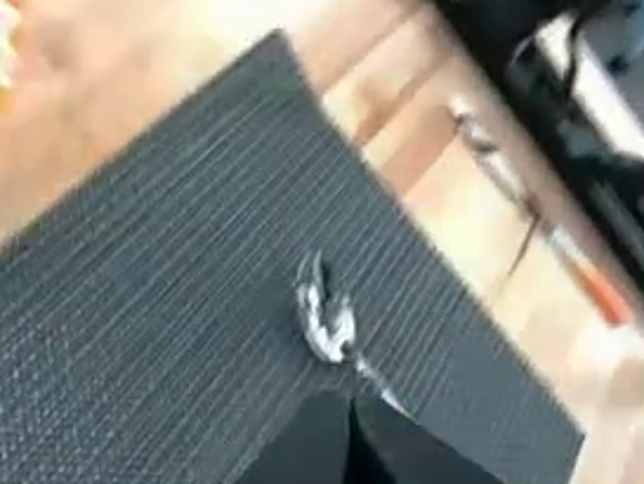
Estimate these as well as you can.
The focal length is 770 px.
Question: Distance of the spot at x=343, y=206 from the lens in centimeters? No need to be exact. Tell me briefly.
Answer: Approximately 48 cm.

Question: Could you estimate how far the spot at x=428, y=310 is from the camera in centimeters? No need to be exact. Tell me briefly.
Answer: The camera is 50 cm from the spot at x=428, y=310.

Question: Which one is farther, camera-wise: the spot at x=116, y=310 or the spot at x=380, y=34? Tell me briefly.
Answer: The spot at x=380, y=34 is further away.

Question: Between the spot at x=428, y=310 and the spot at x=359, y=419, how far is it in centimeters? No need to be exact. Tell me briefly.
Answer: approx 41 cm

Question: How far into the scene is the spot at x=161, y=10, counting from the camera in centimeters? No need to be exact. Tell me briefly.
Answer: Somewhere near 45 cm.

